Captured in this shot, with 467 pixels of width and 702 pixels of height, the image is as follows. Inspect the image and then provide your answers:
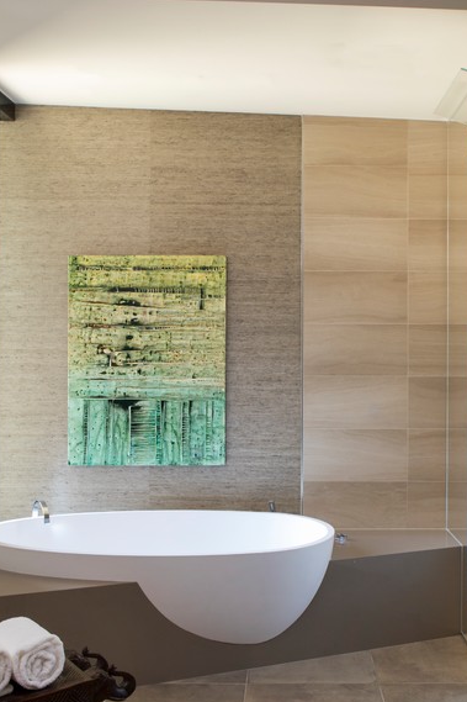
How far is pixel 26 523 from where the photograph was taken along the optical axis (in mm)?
4367

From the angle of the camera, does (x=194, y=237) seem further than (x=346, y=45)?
Yes

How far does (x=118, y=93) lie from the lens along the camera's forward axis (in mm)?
4586

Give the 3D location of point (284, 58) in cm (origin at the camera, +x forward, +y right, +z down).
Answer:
(396, 22, -124)

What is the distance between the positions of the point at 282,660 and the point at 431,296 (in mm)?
2033

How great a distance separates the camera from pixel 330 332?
4.84 metres

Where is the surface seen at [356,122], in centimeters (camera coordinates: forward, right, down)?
(486, 65, -120)

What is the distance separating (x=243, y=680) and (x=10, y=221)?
2.58 m

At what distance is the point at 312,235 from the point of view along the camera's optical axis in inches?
191

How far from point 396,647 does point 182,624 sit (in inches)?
40.1

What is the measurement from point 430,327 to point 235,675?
2066mm

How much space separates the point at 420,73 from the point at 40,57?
5.44ft

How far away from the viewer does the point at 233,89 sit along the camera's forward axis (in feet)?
14.6

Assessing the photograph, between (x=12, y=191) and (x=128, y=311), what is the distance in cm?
85

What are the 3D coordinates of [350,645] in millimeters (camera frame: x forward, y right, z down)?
(4003, 508, 1275)

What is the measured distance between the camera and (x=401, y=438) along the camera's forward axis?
4814 mm

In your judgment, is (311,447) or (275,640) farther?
(311,447)

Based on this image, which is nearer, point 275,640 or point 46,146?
point 275,640

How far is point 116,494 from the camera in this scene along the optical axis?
4848mm

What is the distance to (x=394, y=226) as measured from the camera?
15.9 ft

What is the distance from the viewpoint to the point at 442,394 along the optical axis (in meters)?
4.82
